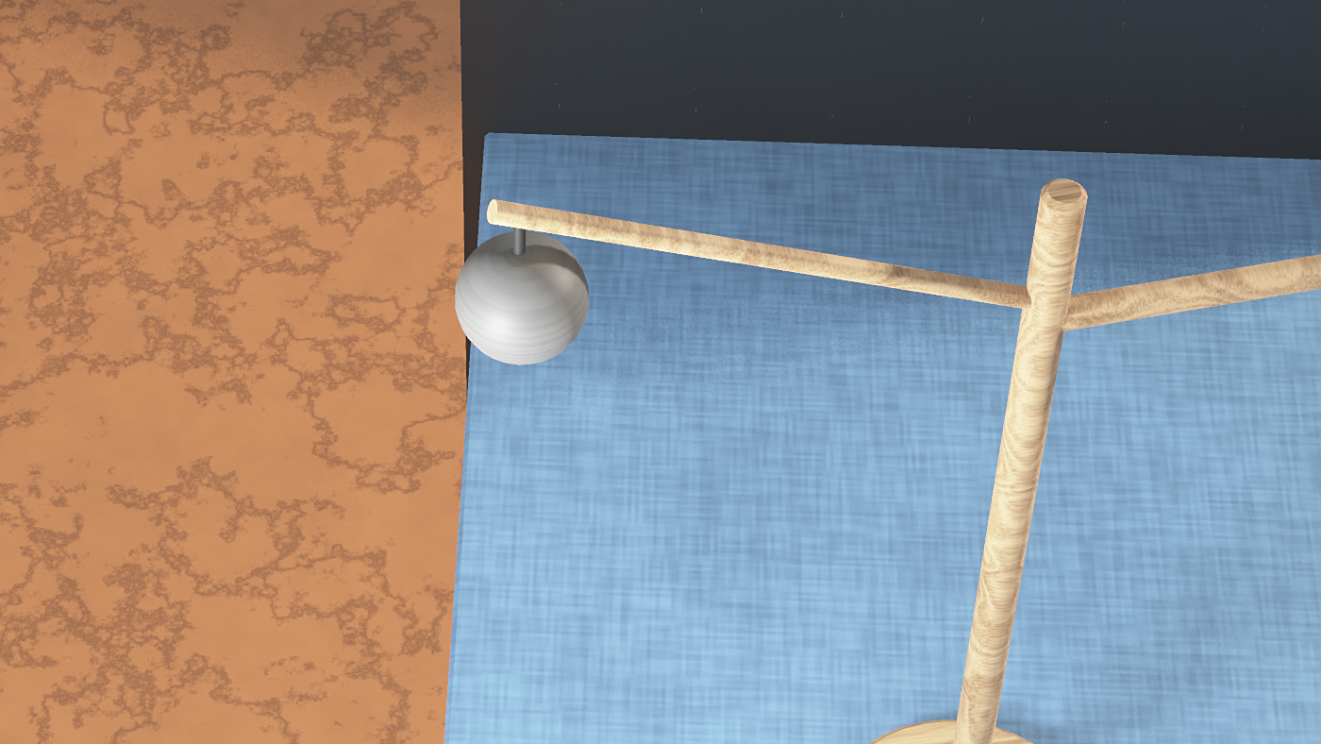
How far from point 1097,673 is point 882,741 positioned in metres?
0.099

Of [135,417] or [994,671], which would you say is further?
[135,417]

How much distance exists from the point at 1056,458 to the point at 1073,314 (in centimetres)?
36.4

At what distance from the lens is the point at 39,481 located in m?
2.555

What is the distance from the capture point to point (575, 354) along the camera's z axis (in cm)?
151.2

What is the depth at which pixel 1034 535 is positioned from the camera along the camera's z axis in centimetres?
145.6

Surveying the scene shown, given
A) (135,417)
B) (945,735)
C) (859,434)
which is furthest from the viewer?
(135,417)

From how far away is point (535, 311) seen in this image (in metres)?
1.047

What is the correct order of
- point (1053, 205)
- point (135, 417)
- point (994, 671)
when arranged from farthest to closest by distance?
point (135, 417) → point (994, 671) → point (1053, 205)

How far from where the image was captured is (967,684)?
4.171 ft

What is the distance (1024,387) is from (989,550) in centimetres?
8.8

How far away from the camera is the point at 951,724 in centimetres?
137.7

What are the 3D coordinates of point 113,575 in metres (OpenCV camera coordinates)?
(-0.381, 0.142, 2.503)

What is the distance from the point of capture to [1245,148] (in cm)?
159.6

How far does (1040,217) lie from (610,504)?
40.6cm

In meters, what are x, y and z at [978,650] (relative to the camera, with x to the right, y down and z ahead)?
(0.111, 0.097, 1.253)

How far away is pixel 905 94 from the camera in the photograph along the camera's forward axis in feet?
5.162

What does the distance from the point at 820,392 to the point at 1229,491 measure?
6.83 inches

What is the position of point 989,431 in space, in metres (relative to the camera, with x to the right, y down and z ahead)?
(0.136, 0.025, 1.491)

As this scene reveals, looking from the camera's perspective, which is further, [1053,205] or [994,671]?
[994,671]

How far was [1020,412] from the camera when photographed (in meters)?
1.154

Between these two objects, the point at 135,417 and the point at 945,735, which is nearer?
the point at 945,735

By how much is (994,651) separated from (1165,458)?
0.848 feet
